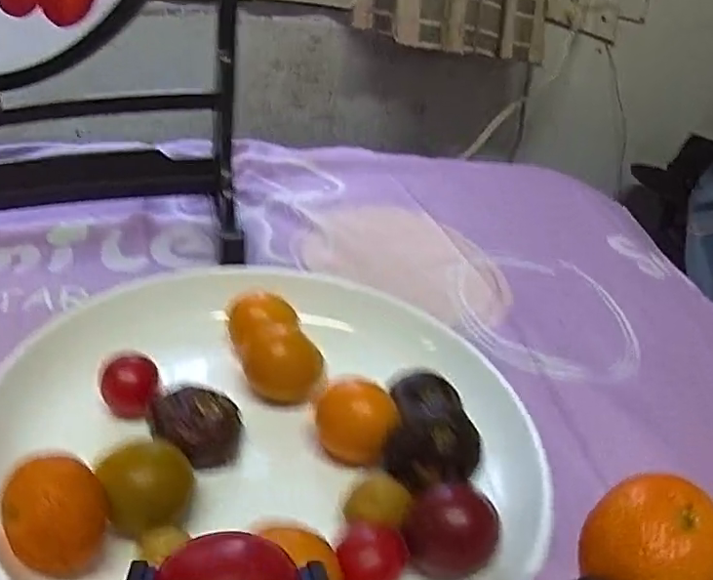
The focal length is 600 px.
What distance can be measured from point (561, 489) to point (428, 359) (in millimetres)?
100

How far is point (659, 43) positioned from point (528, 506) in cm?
132.7

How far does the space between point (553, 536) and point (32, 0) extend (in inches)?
17.50

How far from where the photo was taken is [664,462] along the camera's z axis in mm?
318

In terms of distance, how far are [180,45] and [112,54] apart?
118 mm

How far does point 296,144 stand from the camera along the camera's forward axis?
1.131m

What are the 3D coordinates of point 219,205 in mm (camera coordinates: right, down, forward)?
(-96, -63, 427)

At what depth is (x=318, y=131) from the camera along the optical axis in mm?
1125

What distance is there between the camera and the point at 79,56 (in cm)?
35.3

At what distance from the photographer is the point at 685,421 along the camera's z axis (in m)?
0.353

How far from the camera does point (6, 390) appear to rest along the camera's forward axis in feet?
0.780

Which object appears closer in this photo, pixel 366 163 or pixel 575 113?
pixel 366 163

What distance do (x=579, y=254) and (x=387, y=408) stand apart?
32.3 cm

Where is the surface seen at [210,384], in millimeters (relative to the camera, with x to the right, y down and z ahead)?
(-75, 48, 300)

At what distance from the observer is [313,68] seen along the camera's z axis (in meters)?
1.058

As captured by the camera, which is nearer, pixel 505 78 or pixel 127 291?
pixel 127 291

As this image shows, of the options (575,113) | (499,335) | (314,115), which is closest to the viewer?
(499,335)

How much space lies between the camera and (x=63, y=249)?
39.7 centimetres

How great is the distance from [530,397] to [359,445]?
0.135 m

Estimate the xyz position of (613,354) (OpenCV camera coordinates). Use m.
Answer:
(0.182, 0.036, 0.396)

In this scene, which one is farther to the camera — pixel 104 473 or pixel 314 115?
pixel 314 115

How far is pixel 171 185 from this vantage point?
44.1 centimetres

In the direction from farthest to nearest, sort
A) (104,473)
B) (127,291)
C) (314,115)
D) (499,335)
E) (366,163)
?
(314,115) → (366,163) → (499,335) → (127,291) → (104,473)
